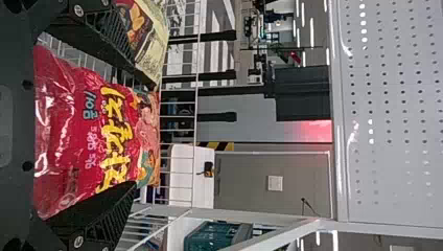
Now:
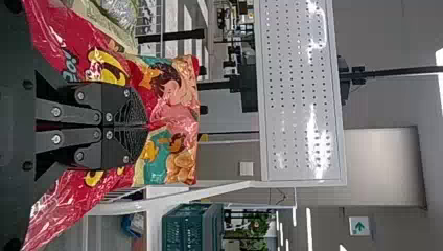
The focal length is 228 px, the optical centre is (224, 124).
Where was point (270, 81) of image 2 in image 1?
[351, 76]
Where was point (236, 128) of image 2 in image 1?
[265, 138]
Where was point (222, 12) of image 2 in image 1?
[249, 19]
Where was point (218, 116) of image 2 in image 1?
[248, 124]
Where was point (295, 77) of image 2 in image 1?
[389, 72]
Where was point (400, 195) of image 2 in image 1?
out of view
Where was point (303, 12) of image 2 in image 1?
out of view
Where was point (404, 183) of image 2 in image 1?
out of view
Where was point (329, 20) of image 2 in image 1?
out of view
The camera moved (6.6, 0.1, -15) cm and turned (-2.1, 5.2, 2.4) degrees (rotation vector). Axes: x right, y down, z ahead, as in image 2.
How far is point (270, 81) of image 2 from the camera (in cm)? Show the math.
In image 1: (351, 76)
Lens distortion: small
Corrected for the turn = (351, 76) rotated by (2.1, -5.2, -2.4) degrees = (324, 65)
Shift in x = 324 − 270 = 54 px
Pixels from centre = 324 − 224 = 100 px
Depth = (focal length × move right − pixels from centre × move ahead) / shift = (228 × 6.6 − 100 × (-15)) / 54 = (1504.8 − (-1500)) / 54 = 3004.8 / 54 = 55.6 cm
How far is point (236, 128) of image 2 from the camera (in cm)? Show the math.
In image 1: (265, 138)
Lens distortion: small
Corrected for the turn = (265, 138) rotated by (2.1, -5.2, -2.4) degrees = (244, 128)
Shift in x = 244 − 236 = 8 px, too small to triangulate
Estimated depth ≈ 222.0 cm
